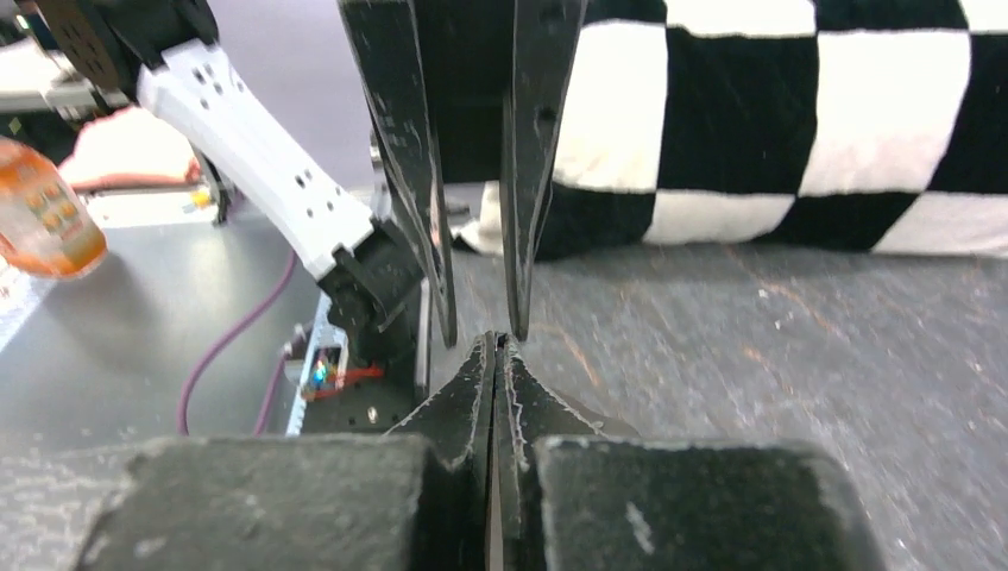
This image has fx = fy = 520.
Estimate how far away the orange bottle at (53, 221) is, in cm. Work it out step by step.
True span ≈ 13.6 cm
Endpoints: (53, 164), (53, 277)
Span in pixels = 277 - 164 = 113 px
Depth = focal length · true span / span in pixels = 520 · 13.6 / 113 = 62.6 cm
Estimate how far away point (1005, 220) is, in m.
0.576
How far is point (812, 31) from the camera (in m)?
0.486
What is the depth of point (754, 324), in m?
0.556
